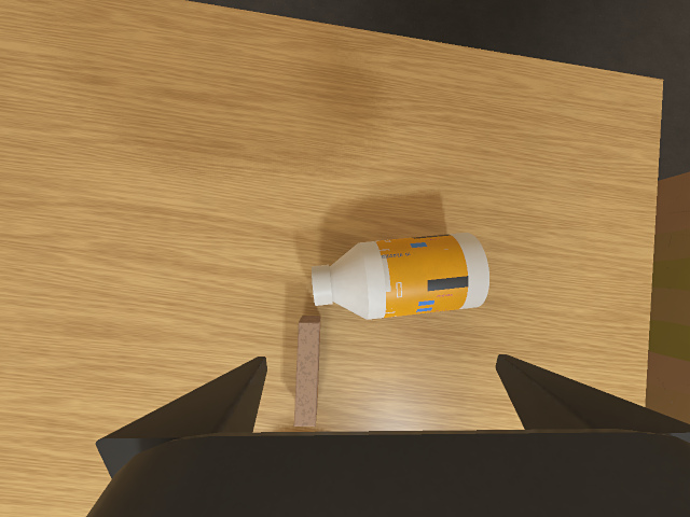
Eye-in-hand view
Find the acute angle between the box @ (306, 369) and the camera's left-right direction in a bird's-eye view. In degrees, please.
88

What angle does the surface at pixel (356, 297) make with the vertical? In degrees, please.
47

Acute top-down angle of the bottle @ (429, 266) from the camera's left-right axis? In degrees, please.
6

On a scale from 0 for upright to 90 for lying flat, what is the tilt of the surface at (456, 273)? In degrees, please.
89

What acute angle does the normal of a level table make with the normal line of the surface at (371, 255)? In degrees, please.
37

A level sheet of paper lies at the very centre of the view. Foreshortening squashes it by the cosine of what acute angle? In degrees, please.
5

